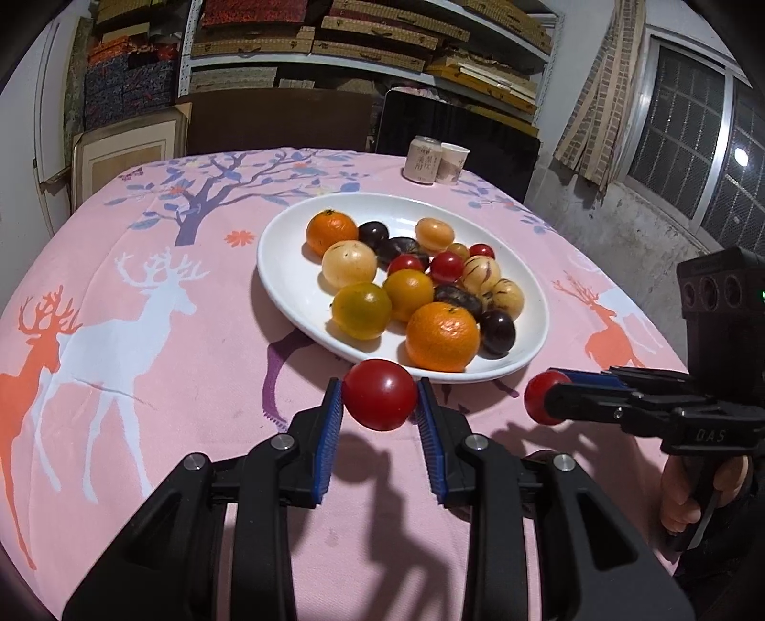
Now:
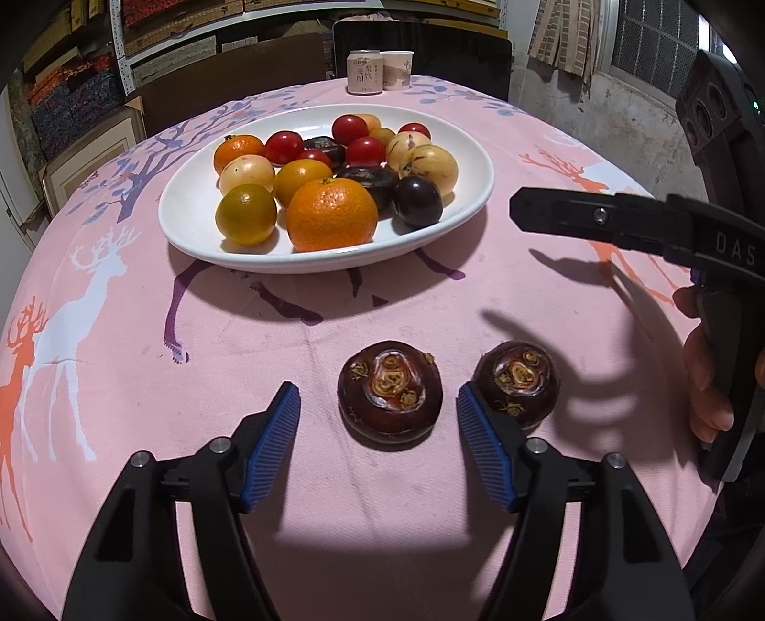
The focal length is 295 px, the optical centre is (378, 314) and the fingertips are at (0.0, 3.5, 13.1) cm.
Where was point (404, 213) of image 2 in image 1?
[488, 340]
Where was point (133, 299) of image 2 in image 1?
[212, 350]
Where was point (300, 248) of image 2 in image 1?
[419, 361]
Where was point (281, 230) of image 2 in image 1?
[388, 332]
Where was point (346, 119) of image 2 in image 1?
[430, 224]
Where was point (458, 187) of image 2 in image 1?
[521, 320]
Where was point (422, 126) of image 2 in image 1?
[489, 247]
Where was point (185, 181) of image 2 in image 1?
[274, 239]
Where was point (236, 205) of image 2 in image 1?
[365, 305]
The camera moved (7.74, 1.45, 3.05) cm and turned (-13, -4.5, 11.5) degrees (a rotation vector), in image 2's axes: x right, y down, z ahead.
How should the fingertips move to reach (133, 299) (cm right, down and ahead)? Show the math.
Match in image 1: (212, 350)
Lens distortion: too large to triangulate
Depth by eye ≈ 15.2 cm
Right of the camera ≈ -17.0 cm
Down from the camera ≈ -1.1 cm
From the fingertips = (right, down, depth) − fingertips = (-17.0, -1.1, 15.2) − (0.0, 3.5, 13.1) = (-17.0, -4.6, 2.1) cm
Between the fingers? no
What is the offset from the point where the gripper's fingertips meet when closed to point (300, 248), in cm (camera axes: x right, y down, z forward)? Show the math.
Match in image 1: (419, 361)
Lens distortion: small
Without the rotation = (419, 361) rotated by (13, 4.5, -11.5) degrees = (444, 283)
Shift in x = 444 − 300 = 144 px
Pixels from centre = 444 − 378 = 66 px
Depth = (focal length × move right − pixels from centre × move ahead) / shift = (295 × 7.74 − 66 × 3.05) / 144 = (2283.3 − 201.3) / 144 = 2082 / 144 = 14.5 cm
Right of the camera ≈ -4.0 cm
Down from the camera ≈ -3.4 cm
From the fingertips = (right, down, depth) − fingertips = (-4.0, -3.4, 14.5) − (0.0, 3.5, 13.1) = (-4.0, -6.9, 1.4) cm
Between the fingers? no
